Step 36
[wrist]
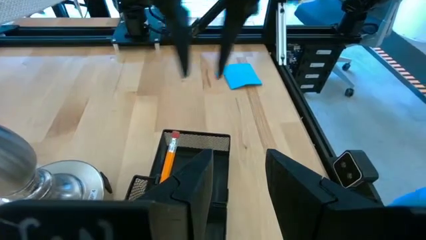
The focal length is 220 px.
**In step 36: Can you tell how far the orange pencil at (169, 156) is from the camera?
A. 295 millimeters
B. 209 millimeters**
B

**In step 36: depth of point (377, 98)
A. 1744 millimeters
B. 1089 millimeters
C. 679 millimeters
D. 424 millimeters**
A

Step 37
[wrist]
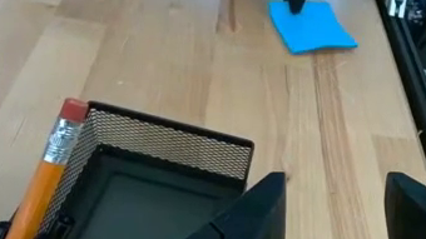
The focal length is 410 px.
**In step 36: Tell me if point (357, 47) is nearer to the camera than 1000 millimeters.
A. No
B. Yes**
A

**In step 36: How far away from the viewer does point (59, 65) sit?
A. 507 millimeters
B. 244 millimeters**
A

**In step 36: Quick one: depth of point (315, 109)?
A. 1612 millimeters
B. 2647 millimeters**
A

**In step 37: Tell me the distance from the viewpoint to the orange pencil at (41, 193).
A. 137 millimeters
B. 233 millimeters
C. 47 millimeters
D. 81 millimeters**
A

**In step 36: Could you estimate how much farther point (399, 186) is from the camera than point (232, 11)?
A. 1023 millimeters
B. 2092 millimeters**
A

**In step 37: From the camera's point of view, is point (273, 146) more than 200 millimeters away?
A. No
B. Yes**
B

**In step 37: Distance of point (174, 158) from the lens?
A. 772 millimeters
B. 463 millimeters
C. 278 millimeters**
C

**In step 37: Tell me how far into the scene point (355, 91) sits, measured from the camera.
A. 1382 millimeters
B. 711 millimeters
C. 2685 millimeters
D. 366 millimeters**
D

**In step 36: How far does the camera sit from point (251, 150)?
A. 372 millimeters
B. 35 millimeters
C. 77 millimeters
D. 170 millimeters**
A

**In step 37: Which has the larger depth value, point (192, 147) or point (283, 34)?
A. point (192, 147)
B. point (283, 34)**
B

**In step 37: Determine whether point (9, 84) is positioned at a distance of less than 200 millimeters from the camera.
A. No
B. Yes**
A

